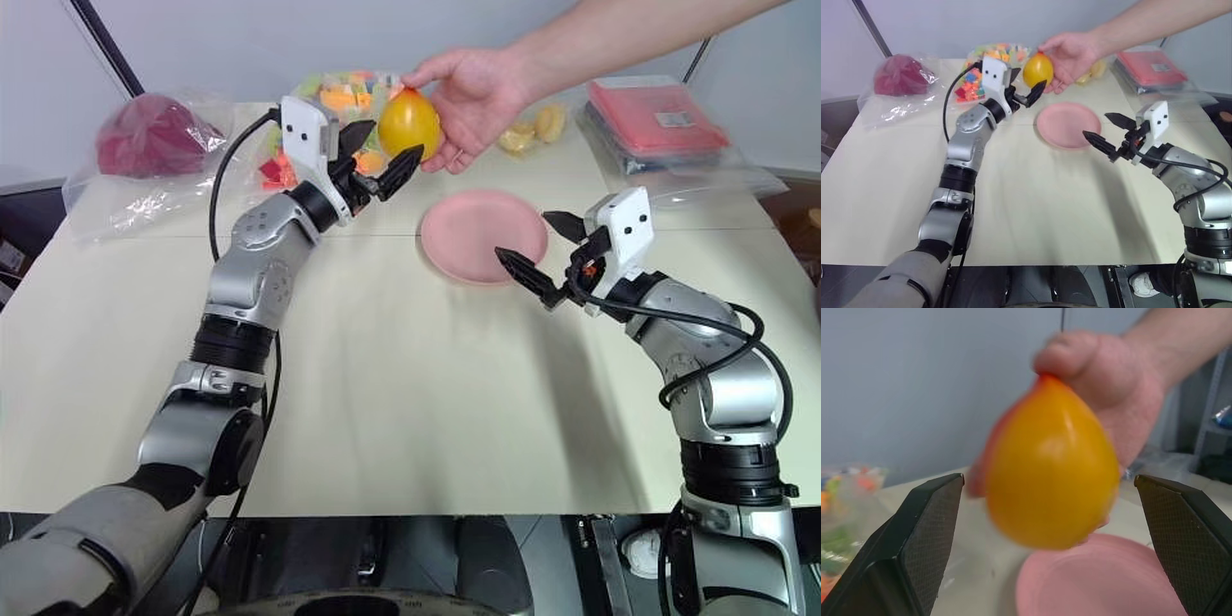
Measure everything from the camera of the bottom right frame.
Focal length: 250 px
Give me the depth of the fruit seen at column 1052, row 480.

Roughly 3.7 in

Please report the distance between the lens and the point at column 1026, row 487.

Roughly 3.8 in

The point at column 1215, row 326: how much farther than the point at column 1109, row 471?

Roughly 3.8 in

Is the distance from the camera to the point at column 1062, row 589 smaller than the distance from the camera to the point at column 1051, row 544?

Nope

